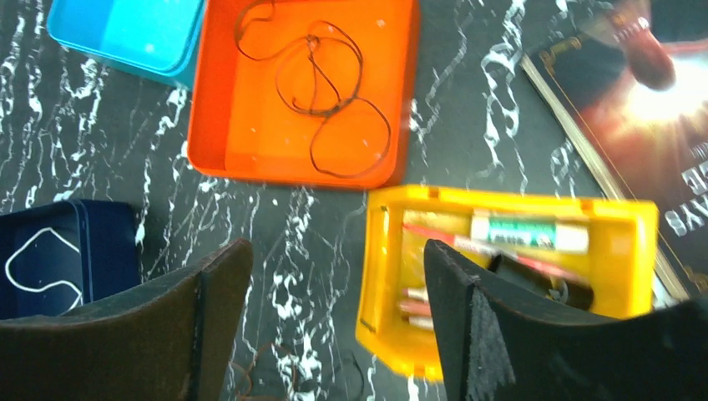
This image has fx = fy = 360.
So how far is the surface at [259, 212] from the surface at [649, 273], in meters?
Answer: approx. 0.304 m
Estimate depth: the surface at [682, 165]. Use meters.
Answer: approx. 0.253 m
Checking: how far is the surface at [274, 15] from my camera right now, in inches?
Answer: approx. 14.3 in
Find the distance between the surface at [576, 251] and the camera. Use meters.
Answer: approx. 0.262 m
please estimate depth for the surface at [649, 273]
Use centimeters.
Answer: approx. 20.0 cm
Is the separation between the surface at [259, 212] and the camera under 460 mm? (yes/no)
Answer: yes
